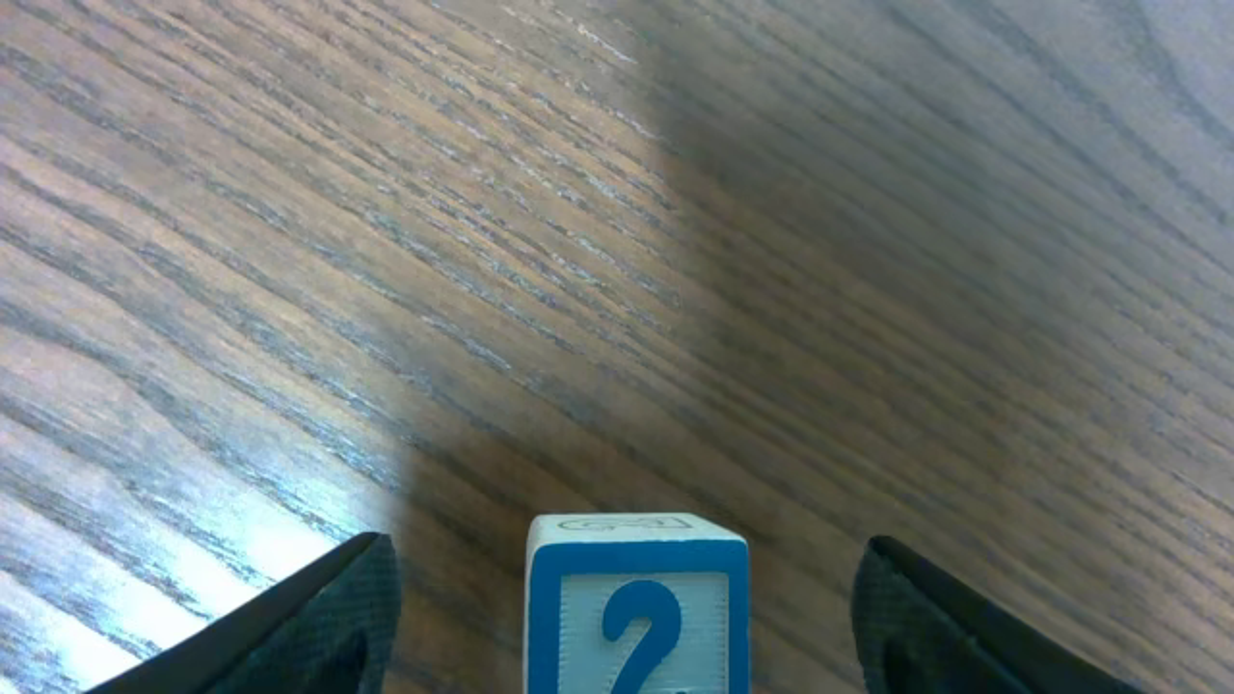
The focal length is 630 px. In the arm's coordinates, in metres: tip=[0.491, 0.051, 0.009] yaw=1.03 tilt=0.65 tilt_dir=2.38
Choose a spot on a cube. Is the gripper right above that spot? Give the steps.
Cube: pixel (637, 625)
Spot straight below the gripper: (615, 569)
Error right in the image ≈ 0.000 m
Error up in the image ≈ -0.004 m
Image right, in the arm's axes = (cos(yaw), sin(yaw)) = (cos(1.03), sin(1.03)) = (0.515, 0.857)
Image up, in the arm's axes = (-sin(yaw), cos(yaw)) = (-0.857, 0.515)
Move = error right × image right + error up × image up = 0.000 × (0.515, 0.857) + (-0.004) × (-0.857, 0.515) = (0.003, -0.002) m
Goal = tip + move = (0.491, 0.051) + (0.003, -0.002) = (0.494, 0.049) m
Length of the move = √(0.003² + (-0.002)²) = 0.004 m
Lined up (within 0.02 m)? 0.004 < 0.02, so yes
